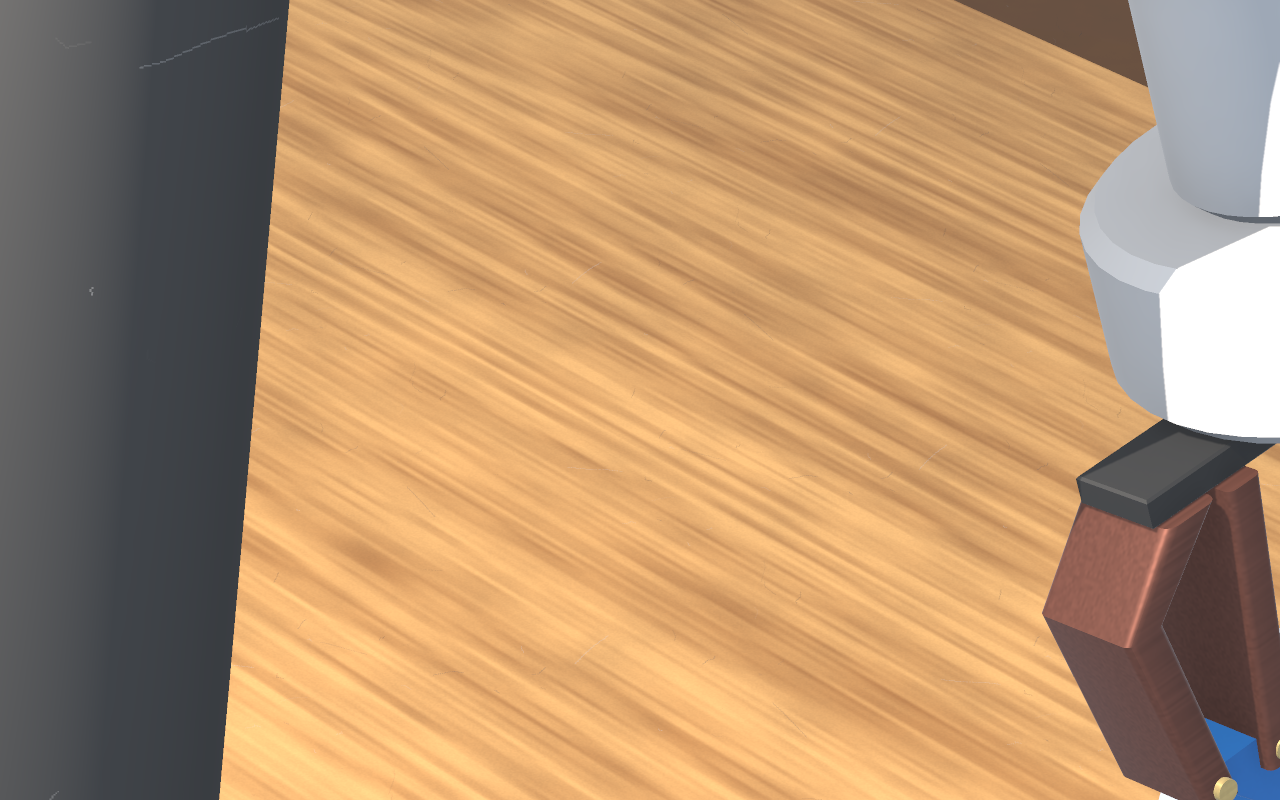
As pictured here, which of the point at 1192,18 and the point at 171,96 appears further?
the point at 1192,18

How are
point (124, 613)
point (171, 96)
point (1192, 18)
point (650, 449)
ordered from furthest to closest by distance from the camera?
1. point (650, 449)
2. point (1192, 18)
3. point (124, 613)
4. point (171, 96)

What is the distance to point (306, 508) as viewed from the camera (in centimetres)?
131.7

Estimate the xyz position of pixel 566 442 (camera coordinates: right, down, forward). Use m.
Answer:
(-0.023, 0.013, 1.354)

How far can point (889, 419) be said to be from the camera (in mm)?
1373

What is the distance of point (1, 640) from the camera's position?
2.241 ft

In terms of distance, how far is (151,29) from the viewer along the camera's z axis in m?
0.631

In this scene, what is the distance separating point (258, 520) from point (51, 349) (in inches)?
25.91

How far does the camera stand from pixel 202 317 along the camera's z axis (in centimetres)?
66.5

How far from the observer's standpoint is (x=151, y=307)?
2.152ft

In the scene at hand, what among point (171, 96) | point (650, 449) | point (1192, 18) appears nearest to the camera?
point (171, 96)

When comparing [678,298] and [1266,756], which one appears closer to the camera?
[1266,756]

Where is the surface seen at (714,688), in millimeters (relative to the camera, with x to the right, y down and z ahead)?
(21, 83, 1247)

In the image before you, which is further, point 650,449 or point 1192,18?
point 650,449

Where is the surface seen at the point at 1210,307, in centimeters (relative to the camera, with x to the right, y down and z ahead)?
(9.7, -1.6, 74.0)

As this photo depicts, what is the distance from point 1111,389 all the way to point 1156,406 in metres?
0.633

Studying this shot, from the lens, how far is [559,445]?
135.3cm

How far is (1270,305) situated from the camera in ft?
2.410

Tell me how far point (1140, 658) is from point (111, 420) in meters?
0.194

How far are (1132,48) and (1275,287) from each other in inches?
106.86

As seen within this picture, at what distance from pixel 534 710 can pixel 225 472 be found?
0.553 metres

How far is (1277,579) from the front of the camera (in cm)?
130.6

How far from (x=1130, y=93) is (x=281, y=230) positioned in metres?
0.321
